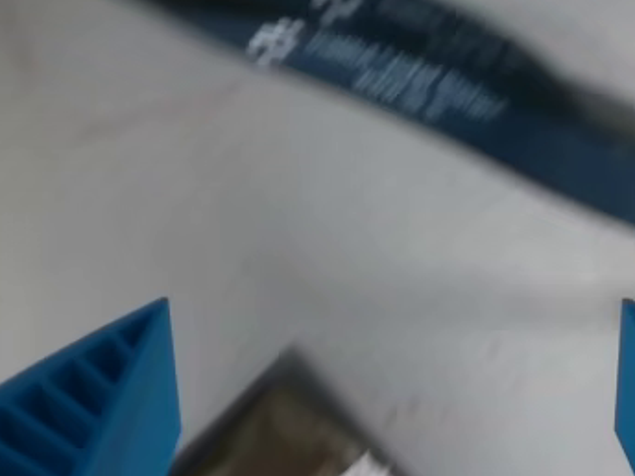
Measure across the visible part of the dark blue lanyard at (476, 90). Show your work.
Physical size: about 2.9 cm
Endpoints: (454, 139), (502, 35)
Apparent size = sqrt((502 - 454)^2 + (139 - 35)^2) = 115 px
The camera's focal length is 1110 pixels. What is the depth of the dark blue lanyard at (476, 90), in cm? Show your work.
Depth = focal length * physical size / apparent size = 1110 * 2.9 / 115 = 28.0 cm
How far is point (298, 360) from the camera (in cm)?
33.4
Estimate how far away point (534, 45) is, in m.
0.298
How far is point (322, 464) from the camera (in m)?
0.341
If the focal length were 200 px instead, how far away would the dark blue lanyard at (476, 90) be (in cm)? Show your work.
Depth = focal length * physical size / apparent size = 200 * 2.9 / 115 = 5.0 cm
